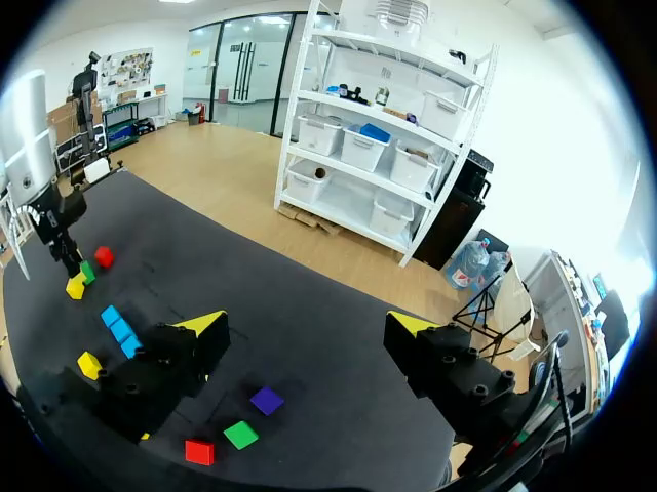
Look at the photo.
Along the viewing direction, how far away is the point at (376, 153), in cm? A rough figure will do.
121 centimetres
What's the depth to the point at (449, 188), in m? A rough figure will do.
1.09 metres
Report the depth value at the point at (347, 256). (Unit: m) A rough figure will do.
1.52 metres
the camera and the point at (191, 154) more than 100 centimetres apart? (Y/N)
Y
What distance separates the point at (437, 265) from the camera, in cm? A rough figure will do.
158 centimetres
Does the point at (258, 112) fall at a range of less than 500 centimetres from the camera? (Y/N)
Y
